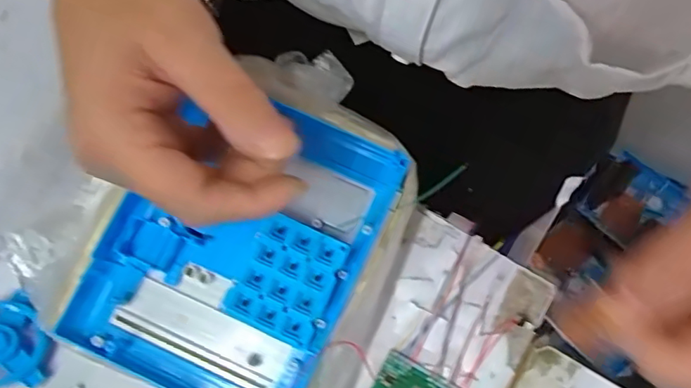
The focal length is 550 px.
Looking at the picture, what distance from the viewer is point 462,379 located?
31.7cm

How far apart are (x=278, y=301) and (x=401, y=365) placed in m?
0.085

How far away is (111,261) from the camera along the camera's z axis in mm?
306

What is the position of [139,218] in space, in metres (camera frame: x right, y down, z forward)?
(-0.112, 0.014, 0.313)

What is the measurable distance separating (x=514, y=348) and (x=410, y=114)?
19.8cm

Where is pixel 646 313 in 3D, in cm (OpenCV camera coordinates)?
(11.6, 4.6, 20.2)

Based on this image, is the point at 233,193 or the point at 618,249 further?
the point at 618,249

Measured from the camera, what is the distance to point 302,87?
340mm

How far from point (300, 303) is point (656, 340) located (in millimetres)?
170

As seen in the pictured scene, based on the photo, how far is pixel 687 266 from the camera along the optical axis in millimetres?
197

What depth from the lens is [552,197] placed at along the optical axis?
1.424 feet

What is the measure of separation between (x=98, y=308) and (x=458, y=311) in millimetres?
200

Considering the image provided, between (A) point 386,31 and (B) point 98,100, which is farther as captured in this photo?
(A) point 386,31

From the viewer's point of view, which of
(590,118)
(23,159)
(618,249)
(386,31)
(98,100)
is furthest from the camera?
(618,249)

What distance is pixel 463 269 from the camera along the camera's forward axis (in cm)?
32.7

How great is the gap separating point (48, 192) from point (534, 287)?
0.997ft

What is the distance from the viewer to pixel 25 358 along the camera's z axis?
1.071ft

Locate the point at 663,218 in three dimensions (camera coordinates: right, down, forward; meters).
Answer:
(0.521, 0.040, 0.860)

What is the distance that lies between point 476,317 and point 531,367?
41 millimetres

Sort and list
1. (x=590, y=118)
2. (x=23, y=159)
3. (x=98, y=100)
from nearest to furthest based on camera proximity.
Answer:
1. (x=98, y=100)
2. (x=23, y=159)
3. (x=590, y=118)

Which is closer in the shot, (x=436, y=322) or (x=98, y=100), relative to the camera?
(x=98, y=100)

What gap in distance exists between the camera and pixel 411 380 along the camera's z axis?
0.316m

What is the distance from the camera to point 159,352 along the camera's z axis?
0.305m
